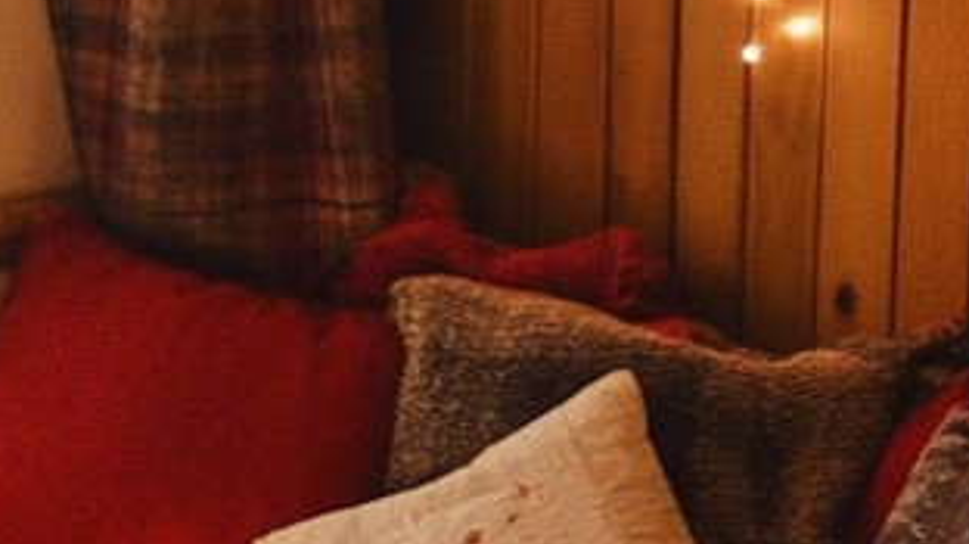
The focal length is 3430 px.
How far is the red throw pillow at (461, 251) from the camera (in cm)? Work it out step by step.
Endpoints: (338, 299), (698, 327)
Real size ≈ 37.3 cm
Size in pixels = sqrt((698 - 338)^2 + (327 - 299)^2) = 361 px
Distance from the camera = focal length * real size / size in pixels = 3430 * 37.3 / 361 = 354.4 cm
